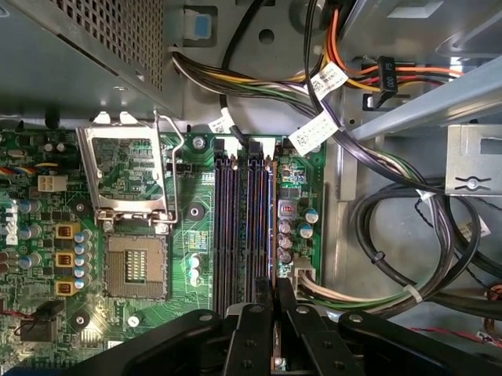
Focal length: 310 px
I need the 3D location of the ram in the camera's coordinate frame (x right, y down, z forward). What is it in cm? (1.2, 2.2, 19.0)
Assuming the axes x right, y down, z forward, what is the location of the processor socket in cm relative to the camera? (-7.6, 4.9, 20.0)
